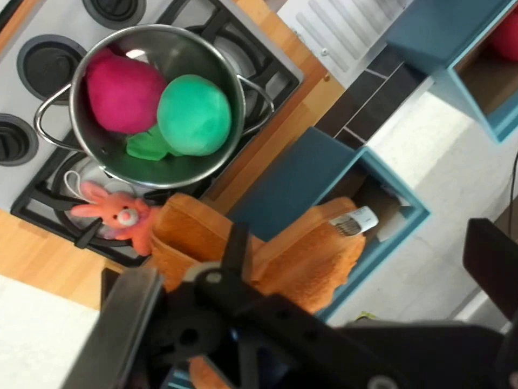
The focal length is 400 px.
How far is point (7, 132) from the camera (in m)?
0.34
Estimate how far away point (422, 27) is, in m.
0.34
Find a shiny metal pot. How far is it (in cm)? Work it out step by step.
Pixel: (167, 46)
Edges: (103, 169), (213, 47)
Size in the image = √((213 − 103)² + (169 − 47)²) = 164 px
Physical size ≈ 12.9 cm
Distance = focal length × physical size / size in the image = 400 × 12.9 / 164 = 31.5 cm
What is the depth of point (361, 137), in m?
0.37
